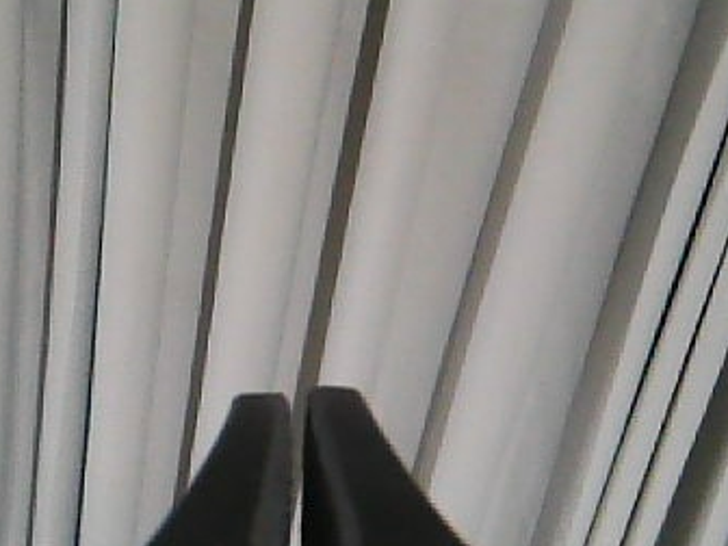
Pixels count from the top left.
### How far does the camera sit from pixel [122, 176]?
About 88.1 centimeters

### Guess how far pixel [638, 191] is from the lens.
About 100.7 centimeters

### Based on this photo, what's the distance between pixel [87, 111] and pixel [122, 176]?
About 6.1 centimeters

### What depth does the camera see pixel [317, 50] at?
About 86.8 centimeters

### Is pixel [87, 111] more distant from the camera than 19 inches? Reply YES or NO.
YES

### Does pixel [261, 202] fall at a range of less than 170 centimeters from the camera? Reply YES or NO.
YES

